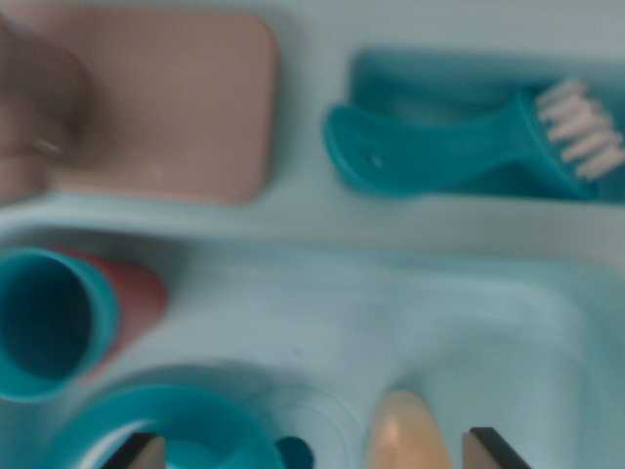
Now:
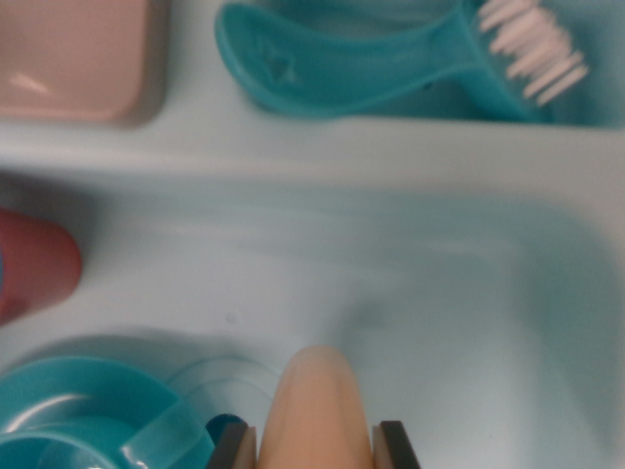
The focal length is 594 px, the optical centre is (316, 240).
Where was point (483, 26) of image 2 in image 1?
[542, 116]
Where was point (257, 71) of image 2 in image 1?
[356, 162]
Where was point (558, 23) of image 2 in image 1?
[603, 108]
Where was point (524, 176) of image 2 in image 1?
[579, 250]
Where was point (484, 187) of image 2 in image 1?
[545, 258]
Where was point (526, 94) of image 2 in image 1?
[578, 174]
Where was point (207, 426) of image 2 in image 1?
[277, 448]
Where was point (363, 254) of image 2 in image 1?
[417, 296]
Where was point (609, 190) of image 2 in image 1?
out of view
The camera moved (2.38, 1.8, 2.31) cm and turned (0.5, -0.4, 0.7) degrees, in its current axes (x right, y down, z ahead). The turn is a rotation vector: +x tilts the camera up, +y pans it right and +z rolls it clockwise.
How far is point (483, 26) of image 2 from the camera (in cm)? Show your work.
Match in image 1: (542, 116)
Lens distortion: small
Without the rotation = (542, 116) rotated by (-0.5, 0.4, -0.7) degrees = (545, 118)
Disparity in y = 118 - 26 = 92 px
Pixels from centre = 118 - 240 = -122 px
Depth = (focal length * move down - pixels from centre * move ahead) / disparity = (594 * 1.8 - (-122) * 2.31) / 92 = (1069.2 - (-281.82)) / 92 = 1351.02 / 92 = 14.7 cm
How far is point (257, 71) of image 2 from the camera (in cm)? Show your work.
Match in image 1: (356, 162)
Lens distortion: small
Without the rotation = (356, 162) rotated by (-0.5, 0.4, -0.7) degrees = (359, 167)
Disparity in x = 359 - 257 = 102 px
Pixels from centre = 359 - 316 = 43 px
Depth = (focal length * move right - pixels from centre * move ahead) / disparity = (594 * 2.38 - 43 * 2.31) / 102 = (1413.72 - 99.33) / 102 = 1314.39 / 102 = 12.9 cm
